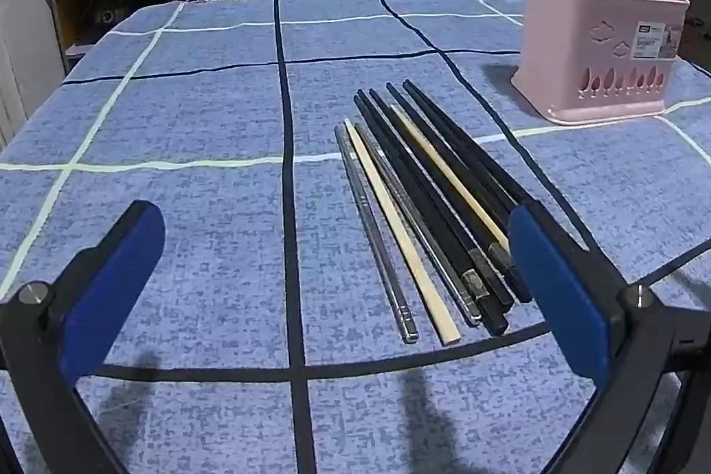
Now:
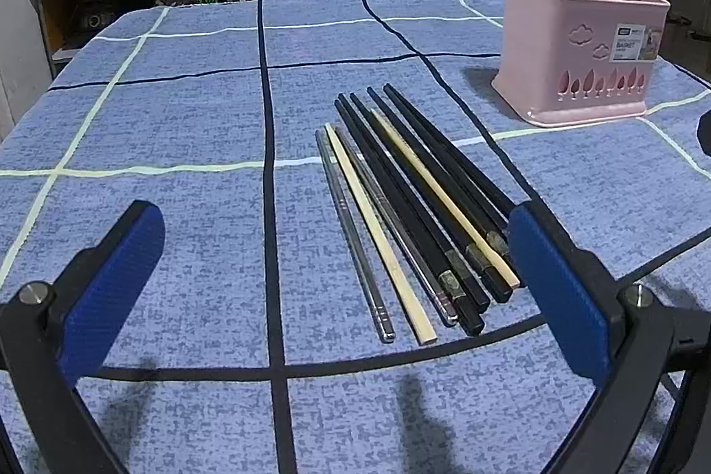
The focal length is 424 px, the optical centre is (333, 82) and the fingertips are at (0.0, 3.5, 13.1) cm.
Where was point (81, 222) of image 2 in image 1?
[95, 217]
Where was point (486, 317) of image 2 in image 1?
[510, 316]
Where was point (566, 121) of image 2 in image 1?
[586, 119]
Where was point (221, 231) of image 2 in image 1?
[239, 227]
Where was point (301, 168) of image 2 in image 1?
[320, 163]
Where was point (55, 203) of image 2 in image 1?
[69, 198]
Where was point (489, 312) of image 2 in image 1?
[513, 312]
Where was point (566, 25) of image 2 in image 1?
[587, 22]
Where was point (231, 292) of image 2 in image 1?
[250, 291]
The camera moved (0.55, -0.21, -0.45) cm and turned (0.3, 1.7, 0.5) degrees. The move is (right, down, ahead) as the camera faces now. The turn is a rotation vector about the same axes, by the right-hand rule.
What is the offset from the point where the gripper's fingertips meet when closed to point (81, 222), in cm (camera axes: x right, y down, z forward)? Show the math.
Same point in image 1: (95, 217)
Lens distortion: too large to triangulate
Estimated depth ~ 21.7 cm
Right of the camera ~ -15.5 cm
Down from the camera ~ 8.6 cm
From the fingertips = (right, down, depth) - fingertips = (-15.5, 8.6, 21.7) - (0.0, 3.5, 13.1) = (-15.5, 5.1, 8.6) cm
Would the fingertips close on that exact spot? no
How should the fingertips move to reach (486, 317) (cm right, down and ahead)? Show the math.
Same point in image 1: (510, 316)
Lens distortion: too large to triangulate
Estimated depth ~ 16.6 cm
Right of the camera ~ 7.2 cm
Down from the camera ~ 10.9 cm
From the fingertips = (right, down, depth) - fingertips = (7.2, 10.9, 16.6) - (0.0, 3.5, 13.1) = (7.2, 7.4, 3.5) cm
Would the fingertips close on that exact spot? no
